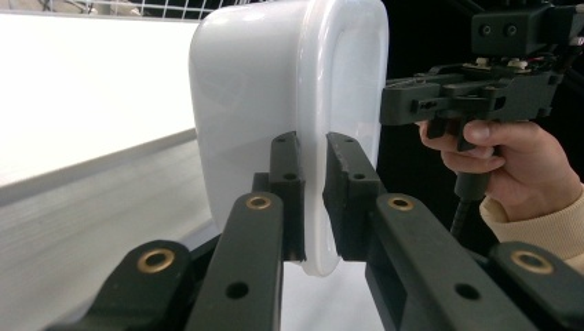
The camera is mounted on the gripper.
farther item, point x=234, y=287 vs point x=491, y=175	point x=491, y=175
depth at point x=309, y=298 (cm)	40.1
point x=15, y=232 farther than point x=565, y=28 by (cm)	8.2
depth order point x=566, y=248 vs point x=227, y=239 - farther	point x=566, y=248
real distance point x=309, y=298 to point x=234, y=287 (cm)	38.4
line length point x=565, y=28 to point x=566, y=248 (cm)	19.6
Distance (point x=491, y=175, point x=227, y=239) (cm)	28.2
